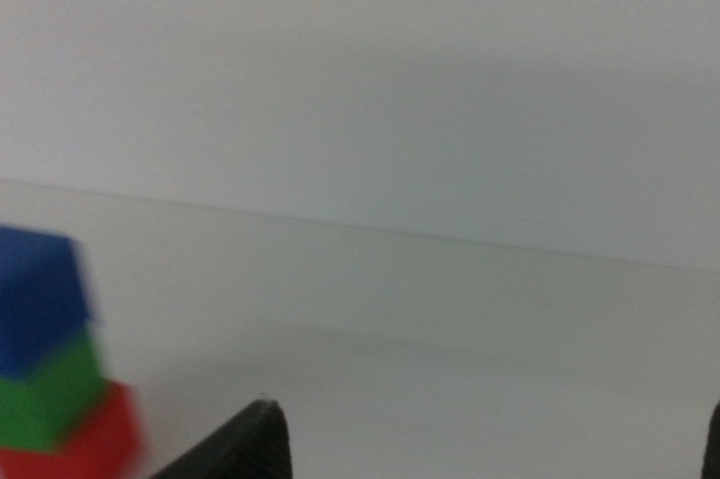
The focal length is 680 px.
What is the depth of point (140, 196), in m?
0.696
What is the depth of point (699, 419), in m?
0.449
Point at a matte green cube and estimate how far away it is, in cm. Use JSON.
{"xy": [33, 407], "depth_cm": 32.8}
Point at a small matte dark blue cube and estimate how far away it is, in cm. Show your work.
Location: (33, 311)
Edges: (33, 232), (33, 366)
Size in pixels = 366 - 232 = 134 px
Actual size ~ 6.5 cm
Depth = focal length * actual size / size in pixels = 680 * 6.5 / 134 = 33.0 cm
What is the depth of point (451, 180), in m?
0.626
